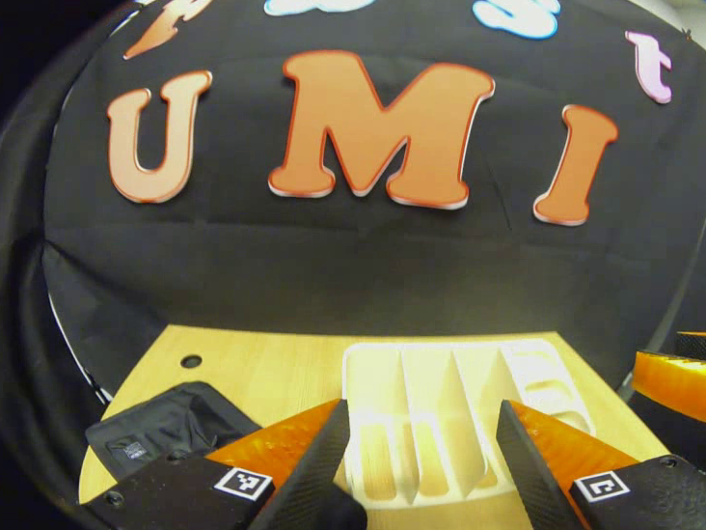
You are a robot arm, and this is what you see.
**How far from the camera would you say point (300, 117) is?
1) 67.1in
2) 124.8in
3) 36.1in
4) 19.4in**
4)

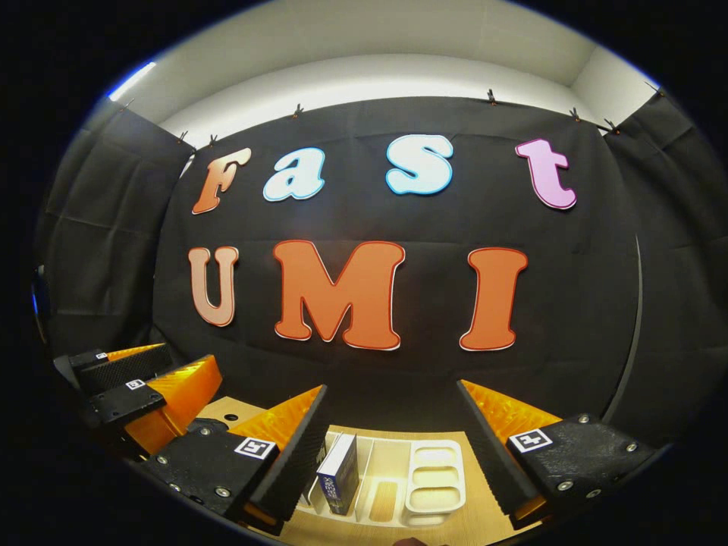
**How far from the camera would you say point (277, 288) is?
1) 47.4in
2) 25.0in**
2)

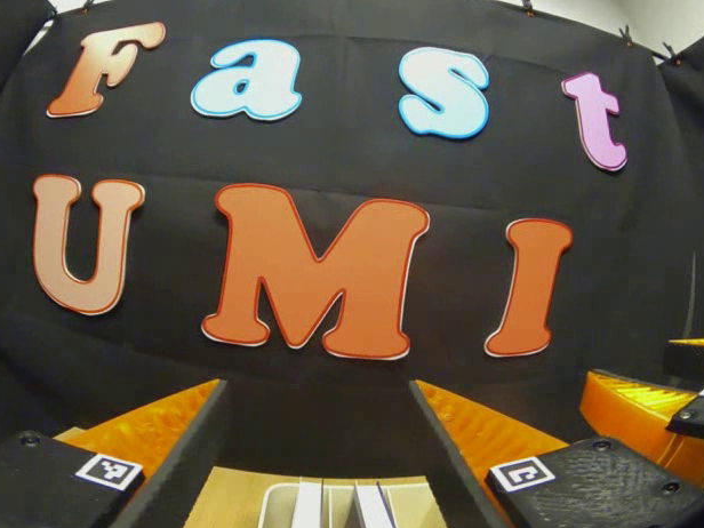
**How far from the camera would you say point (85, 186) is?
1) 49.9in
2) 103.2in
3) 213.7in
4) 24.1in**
4)

